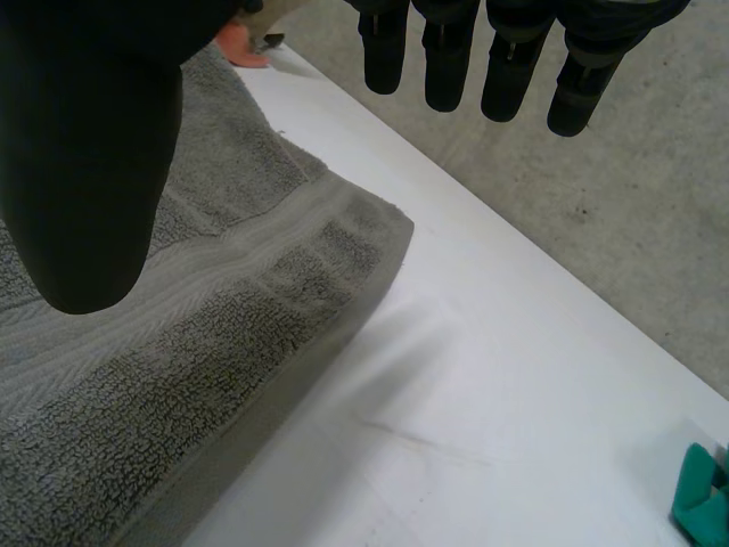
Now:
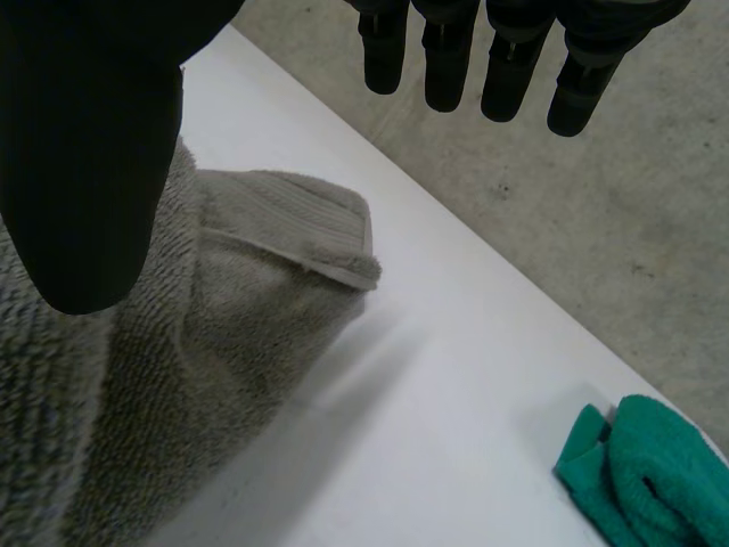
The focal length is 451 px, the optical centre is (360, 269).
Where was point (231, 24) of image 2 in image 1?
[303, 57]
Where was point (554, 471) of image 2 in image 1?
[671, 518]
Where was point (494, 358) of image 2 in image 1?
[590, 391]
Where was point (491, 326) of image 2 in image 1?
[582, 356]
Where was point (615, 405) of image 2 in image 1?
[723, 445]
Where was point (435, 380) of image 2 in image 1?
[537, 414]
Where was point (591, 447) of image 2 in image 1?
[709, 493]
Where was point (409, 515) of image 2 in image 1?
out of view
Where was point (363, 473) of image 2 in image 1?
[484, 513]
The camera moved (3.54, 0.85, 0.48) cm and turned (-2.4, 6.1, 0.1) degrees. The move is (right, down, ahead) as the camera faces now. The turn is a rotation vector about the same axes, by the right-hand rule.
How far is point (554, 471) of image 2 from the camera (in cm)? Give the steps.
Same point in image 1: (671, 518)
Lens distortion: small
Corrected for the turn = (671, 518) rotated by (2.4, -6.1, -0.1) degrees = (600, 479)
Shift in x = 600 - 554 = 46 px
Pixels from centre = 600 - 360 = 240 px
Depth = (focal length × move right - pixels from centre × move ahead) / shift = (451 × 3.54 - 240 × 0.48) / 46 = (1596.54 - 115.2) / 46 = 1481.34 / 46 = 32.2 cm
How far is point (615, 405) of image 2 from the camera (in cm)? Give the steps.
Same point in image 1: (723, 445)
Lens distortion: small
Corrected for the turn = (723, 445) rotated by (2.4, -6.1, -0.1) degrees = (646, 411)
Shift in x = 646 - 615 = 31 px
Pixels from centre = 646 - 360 = 286 px
Depth = (focal length × move right - pixels from centre × move ahead) / shift = (451 × 3.54 - 286 × 0.48) / 31 = (1596.54 - 137.28) / 31 = 1459.26 / 31 = 47.1 cm
